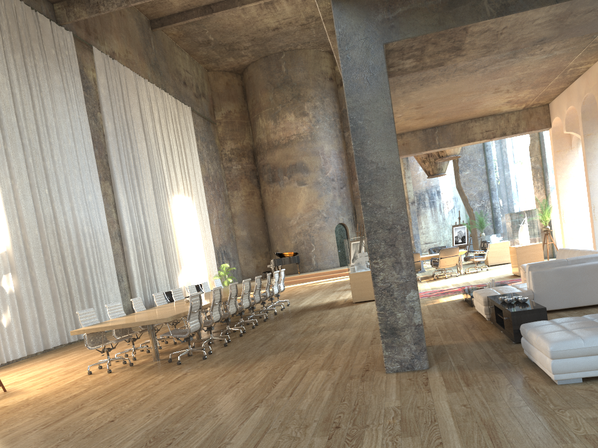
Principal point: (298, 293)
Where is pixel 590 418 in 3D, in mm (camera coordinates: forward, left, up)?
(3385, -1920, -827)

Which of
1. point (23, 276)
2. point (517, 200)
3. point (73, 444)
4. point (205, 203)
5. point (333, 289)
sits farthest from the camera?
point (517, 200)

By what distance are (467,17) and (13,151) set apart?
10.7 meters

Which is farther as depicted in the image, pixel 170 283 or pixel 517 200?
pixel 517 200

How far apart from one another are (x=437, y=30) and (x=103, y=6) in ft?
41.4

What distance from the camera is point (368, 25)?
16.5 feet

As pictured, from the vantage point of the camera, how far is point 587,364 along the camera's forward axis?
406 centimetres

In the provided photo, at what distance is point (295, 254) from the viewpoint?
2603 cm

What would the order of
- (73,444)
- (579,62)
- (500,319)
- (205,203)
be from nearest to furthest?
(73,444) < (500,319) < (579,62) < (205,203)

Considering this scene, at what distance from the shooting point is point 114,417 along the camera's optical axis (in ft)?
17.4

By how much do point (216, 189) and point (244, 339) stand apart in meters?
17.9

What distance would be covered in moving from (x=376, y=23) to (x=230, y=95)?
79.6ft

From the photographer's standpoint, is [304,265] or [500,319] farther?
[304,265]

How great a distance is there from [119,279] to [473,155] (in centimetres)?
1277

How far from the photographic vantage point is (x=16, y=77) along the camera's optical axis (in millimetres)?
12266

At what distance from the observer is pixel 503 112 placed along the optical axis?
11.8m

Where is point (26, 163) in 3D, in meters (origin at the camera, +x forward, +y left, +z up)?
(12.22, 6.49, 3.11)

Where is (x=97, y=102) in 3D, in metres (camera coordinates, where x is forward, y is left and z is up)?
(15.93, 6.26, 5.92)

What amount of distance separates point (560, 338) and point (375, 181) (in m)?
2.24

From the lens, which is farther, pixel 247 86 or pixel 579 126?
pixel 247 86

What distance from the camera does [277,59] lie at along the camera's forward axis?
2598cm

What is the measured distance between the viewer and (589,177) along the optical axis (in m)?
10.0

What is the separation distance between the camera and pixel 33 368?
9.84 metres
